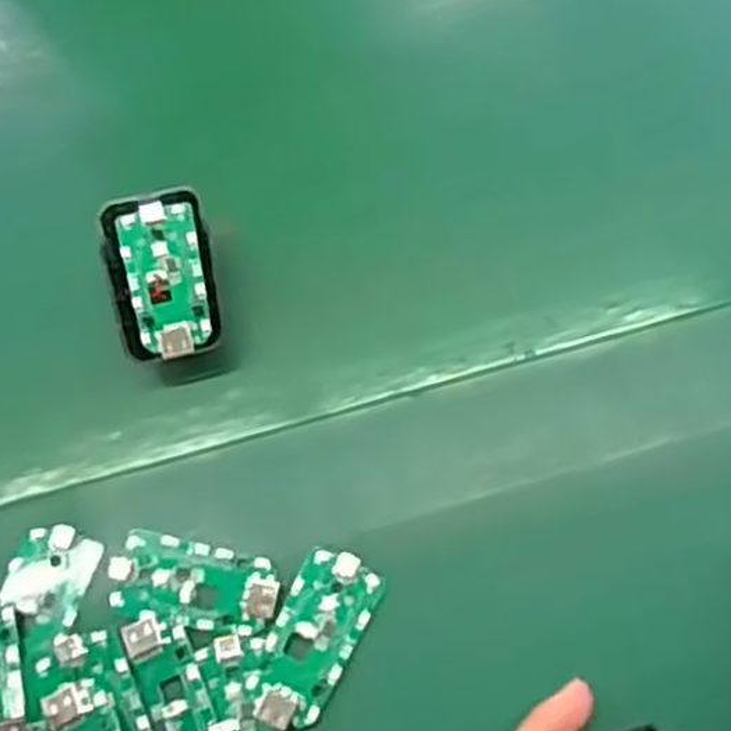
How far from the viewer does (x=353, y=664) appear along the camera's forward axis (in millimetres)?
366

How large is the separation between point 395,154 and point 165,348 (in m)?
0.355

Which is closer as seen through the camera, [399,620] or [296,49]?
[399,620]

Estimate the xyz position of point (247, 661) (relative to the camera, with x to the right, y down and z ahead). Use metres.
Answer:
(-0.042, 0.109, 0.367)

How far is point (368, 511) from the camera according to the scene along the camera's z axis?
1.249ft

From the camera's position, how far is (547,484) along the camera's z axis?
0.386 metres

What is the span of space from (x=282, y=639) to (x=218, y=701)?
0.030 metres

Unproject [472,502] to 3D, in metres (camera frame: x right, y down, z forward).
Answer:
(0.043, 0.054, 0.384)

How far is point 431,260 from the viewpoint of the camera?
28.89 inches

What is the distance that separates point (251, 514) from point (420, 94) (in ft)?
1.362

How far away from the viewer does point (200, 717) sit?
0.361 metres

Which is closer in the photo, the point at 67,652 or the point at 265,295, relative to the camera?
the point at 67,652

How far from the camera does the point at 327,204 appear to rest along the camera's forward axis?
70.5 centimetres

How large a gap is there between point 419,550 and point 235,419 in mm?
94

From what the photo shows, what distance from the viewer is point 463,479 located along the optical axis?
15.18 inches

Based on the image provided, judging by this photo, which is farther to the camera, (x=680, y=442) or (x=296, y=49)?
(x=296, y=49)

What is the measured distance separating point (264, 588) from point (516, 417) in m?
0.118

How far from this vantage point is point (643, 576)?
14.81 inches

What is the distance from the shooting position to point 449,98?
70.1 cm

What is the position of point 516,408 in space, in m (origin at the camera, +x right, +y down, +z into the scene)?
(0.063, 0.017, 0.393)
